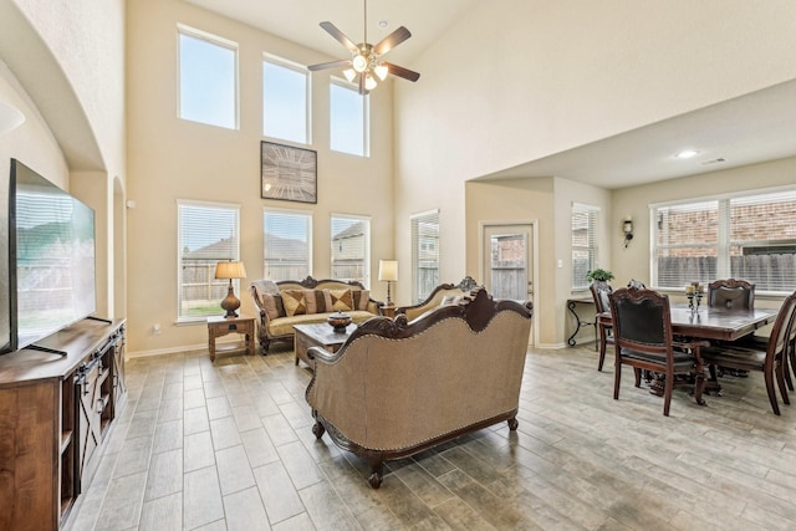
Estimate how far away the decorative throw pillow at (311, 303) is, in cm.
552.7
